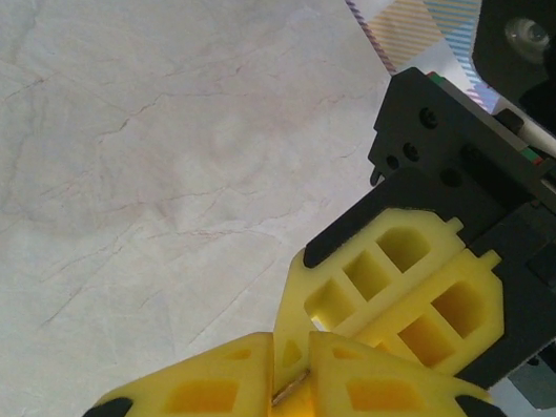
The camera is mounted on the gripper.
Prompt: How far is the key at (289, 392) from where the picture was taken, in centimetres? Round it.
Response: roughly 9 cm

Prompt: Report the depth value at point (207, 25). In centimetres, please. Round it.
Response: roughly 37 cm

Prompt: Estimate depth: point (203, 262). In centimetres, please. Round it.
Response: roughly 29 cm

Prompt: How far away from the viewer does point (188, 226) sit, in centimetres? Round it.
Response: roughly 29 cm

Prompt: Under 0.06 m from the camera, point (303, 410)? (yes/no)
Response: no

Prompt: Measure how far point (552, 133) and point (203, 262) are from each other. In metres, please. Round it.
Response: roughly 0.23 m

